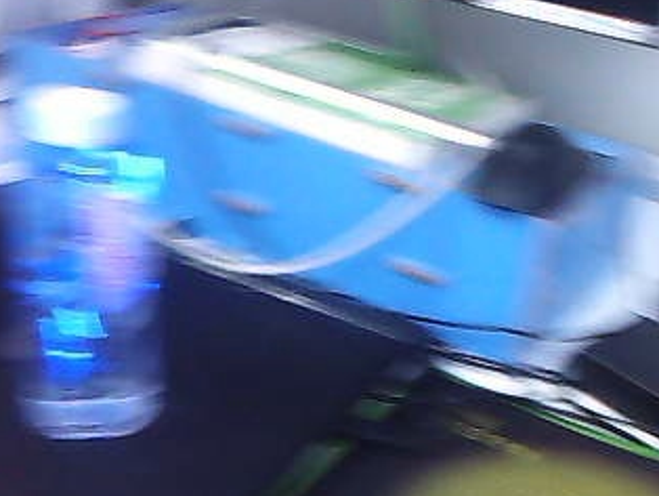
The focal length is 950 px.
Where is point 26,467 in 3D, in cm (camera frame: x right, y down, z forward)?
(-15.0, 11.0, 50.7)

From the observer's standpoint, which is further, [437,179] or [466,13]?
[466,13]

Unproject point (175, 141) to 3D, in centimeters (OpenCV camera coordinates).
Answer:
(-11.6, -8.1, 75.7)

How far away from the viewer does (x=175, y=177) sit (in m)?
0.77

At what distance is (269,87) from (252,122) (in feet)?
0.15

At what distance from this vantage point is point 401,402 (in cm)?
60.7

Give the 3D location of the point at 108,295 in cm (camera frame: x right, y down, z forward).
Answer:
(-10.8, 2.4, 49.5)

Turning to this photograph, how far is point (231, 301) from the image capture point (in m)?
0.65

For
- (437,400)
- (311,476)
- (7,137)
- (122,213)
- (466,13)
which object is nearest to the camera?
(122,213)

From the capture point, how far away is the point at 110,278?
1.606 feet

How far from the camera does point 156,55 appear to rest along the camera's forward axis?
0.79 metres

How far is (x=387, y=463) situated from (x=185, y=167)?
310mm

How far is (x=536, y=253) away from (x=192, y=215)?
0.29m

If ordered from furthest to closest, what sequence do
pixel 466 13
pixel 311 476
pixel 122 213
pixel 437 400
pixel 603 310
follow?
pixel 466 13 → pixel 603 310 → pixel 437 400 → pixel 311 476 → pixel 122 213

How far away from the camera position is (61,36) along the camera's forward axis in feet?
2.72

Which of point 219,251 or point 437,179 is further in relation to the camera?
point 219,251

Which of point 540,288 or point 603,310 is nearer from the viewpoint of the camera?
point 540,288

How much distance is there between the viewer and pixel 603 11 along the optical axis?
2.075 ft

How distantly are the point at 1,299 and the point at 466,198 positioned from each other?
300 millimetres

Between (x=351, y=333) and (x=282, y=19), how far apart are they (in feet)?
1.24

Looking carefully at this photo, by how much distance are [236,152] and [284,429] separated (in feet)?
0.84

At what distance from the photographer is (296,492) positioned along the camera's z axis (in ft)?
1.74

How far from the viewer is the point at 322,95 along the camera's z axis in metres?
0.73
